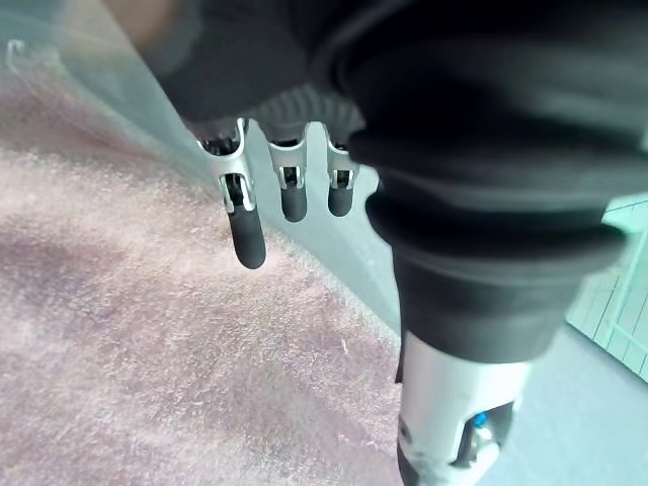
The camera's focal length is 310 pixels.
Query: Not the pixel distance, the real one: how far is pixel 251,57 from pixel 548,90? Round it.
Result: They're about 2 in apart.
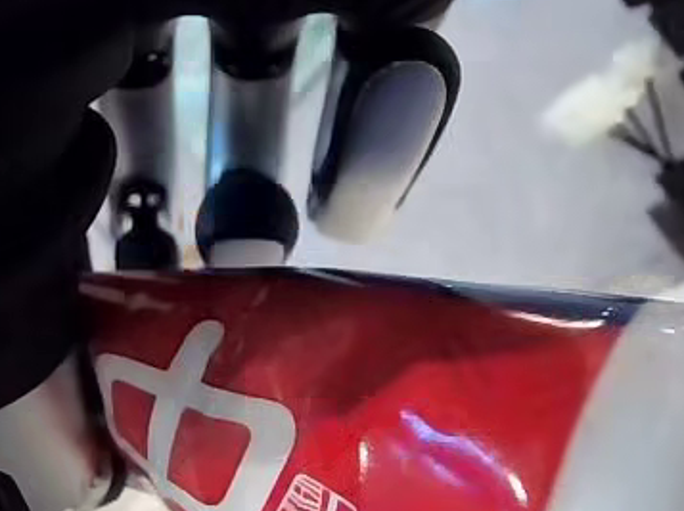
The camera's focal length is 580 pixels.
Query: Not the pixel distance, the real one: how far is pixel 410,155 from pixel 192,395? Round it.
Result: They're about 2 in apart.
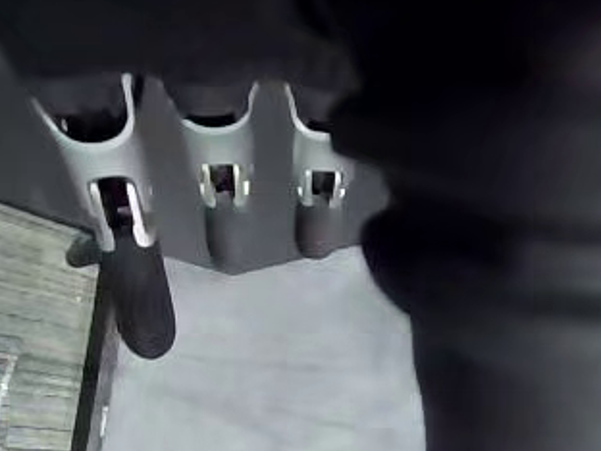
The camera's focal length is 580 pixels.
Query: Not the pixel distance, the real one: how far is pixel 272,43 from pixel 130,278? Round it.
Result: They're about 3 in apart.
